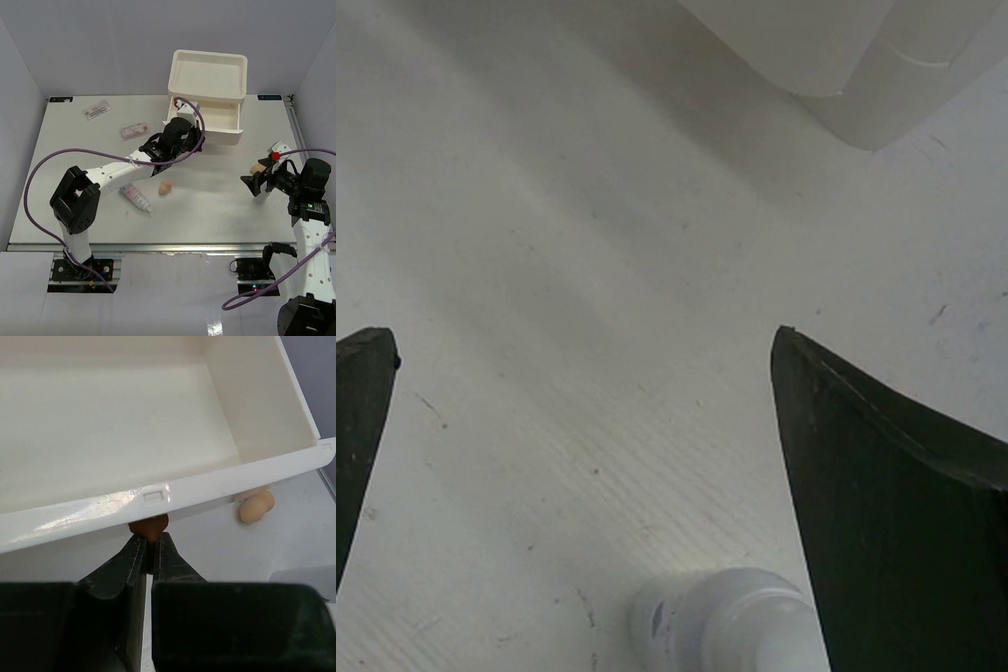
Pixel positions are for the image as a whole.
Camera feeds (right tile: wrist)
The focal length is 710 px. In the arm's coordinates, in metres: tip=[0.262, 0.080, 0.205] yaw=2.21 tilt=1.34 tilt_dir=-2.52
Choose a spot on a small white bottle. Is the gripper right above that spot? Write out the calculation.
Small white bottle: at (739, 640)
Going straight down, the gripper lands at: (554, 488)
Offset right in the image ≈ 0.042 m
Offset up in the image ≈ -0.056 m
Image right, in the arm's axes = (cos(yaw), sin(yaw)) = (cos(2.21), sin(2.21)) = (-0.597, 0.803)
Image up, in the arm's axes = (-sin(yaw), cos(yaw)) = (-0.803, -0.597)
Move = offset right × image right + offset up × image up = 0.042 × (-0.597, 0.803) + (-0.056) × (-0.803, -0.597) = (0.020, 0.067) m
New position = tip + move = (0.262, 0.080) + (0.020, 0.067) = (0.282, 0.147) m
Distance to move = √(0.020² + 0.067²) = 0.070 m
Lined up (within 0.02 m)? 0.070 ≥ 0.02, so no
